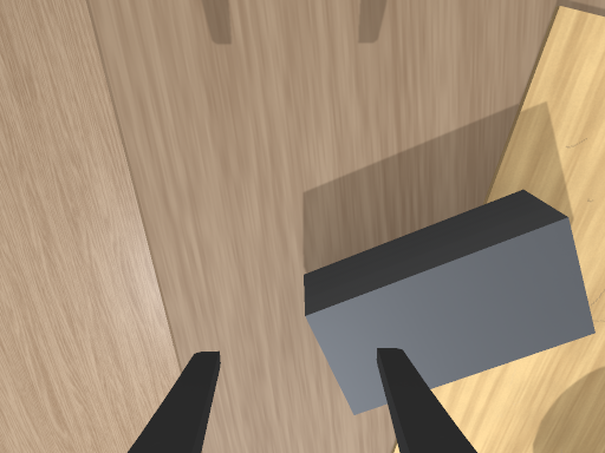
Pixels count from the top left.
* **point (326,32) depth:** 17.3cm
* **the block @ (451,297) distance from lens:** 17.2cm
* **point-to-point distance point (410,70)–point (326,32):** 3.5cm
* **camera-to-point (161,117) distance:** 18.3cm
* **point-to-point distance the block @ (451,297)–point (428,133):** 6.6cm
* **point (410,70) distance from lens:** 17.8cm
